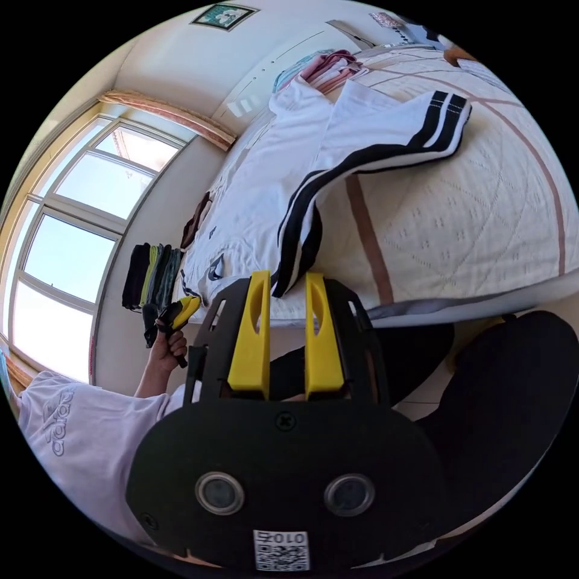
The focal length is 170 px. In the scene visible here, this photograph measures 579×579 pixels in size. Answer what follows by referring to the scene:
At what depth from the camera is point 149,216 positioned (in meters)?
1.283

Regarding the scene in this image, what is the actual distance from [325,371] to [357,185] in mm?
177

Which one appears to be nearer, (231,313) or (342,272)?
(231,313)

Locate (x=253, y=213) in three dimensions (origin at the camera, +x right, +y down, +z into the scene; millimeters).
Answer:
(-71, -162, 300)

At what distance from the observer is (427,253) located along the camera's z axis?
0.388ft

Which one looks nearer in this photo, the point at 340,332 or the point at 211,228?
the point at 340,332

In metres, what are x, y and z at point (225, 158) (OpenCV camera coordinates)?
(-0.852, -1.821, 1.701)

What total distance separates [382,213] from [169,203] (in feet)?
7.034

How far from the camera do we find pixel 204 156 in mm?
1662

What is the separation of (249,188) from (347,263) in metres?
0.341

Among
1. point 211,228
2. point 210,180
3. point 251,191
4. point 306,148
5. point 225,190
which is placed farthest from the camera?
point 210,180

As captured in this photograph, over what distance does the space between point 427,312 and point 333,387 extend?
174mm

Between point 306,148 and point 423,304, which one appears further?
point 306,148

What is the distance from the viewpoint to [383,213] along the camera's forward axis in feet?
0.435

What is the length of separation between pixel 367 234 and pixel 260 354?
0.489 ft

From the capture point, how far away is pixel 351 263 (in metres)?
0.175

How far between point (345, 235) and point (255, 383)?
16.4 cm

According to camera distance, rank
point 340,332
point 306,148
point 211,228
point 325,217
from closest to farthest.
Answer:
point 340,332 → point 325,217 → point 306,148 → point 211,228

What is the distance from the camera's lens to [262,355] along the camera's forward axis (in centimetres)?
6.9

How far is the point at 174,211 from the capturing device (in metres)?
1.461

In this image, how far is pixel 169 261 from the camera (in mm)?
1010

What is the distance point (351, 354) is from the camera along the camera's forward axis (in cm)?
7.0

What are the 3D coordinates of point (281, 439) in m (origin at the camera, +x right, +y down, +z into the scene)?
(-0.003, 0.043, 0.040)
